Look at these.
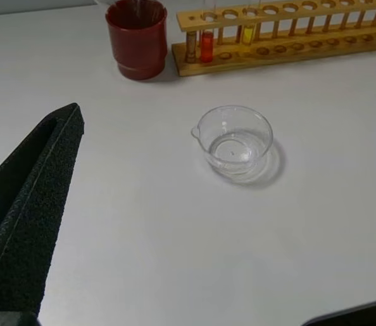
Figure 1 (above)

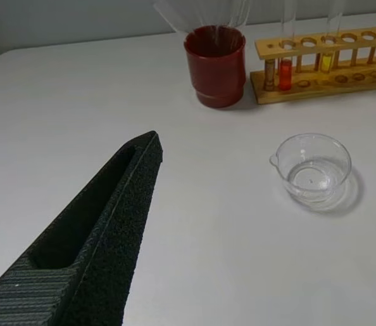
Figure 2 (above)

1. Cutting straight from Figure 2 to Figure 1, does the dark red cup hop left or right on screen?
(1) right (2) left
(2) left
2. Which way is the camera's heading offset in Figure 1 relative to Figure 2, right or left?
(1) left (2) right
(2) right
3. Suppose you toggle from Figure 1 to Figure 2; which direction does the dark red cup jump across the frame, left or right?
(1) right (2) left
(1) right
